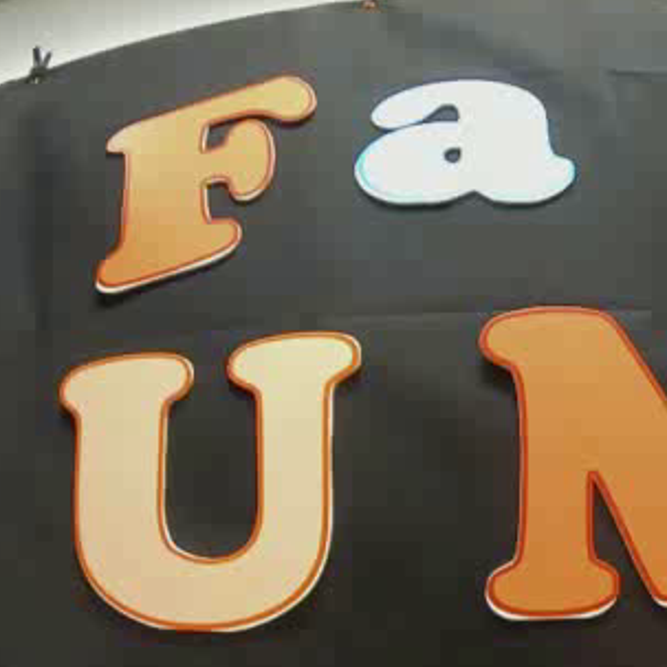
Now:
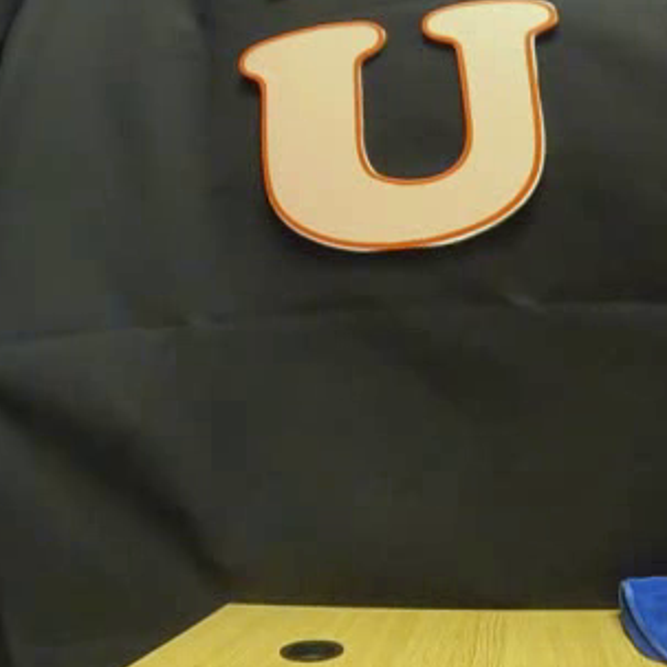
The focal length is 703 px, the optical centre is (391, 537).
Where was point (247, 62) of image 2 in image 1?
[67, 390]
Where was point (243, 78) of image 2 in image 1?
[62, 408]
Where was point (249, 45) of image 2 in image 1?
[71, 366]
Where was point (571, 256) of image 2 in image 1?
[357, 642]
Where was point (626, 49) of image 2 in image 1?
[430, 394]
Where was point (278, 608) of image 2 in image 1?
out of view
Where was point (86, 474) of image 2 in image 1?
out of view
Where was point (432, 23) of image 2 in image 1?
[237, 363]
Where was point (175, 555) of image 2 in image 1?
out of view
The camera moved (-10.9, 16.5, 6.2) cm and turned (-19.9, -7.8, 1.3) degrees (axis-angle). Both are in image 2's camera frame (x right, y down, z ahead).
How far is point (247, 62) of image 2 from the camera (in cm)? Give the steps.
Same point in image 1: (67, 390)
Lens distortion: too large to triangulate
Depth by eye ≈ 55.8 cm
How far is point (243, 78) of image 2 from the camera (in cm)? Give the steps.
Same point in image 1: (62, 408)
Lens distortion: too large to triangulate
Depth by eye ≈ 56.7 cm
